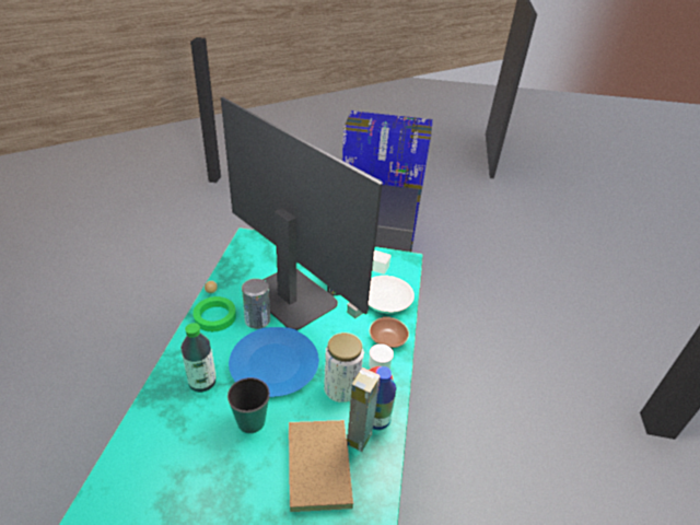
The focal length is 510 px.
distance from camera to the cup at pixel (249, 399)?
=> approximately 1.09 meters
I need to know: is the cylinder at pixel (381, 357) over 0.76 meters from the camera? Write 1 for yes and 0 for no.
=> 1
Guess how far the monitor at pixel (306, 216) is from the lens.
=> approximately 1.17 meters
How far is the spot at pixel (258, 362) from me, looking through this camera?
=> approximately 1.20 meters
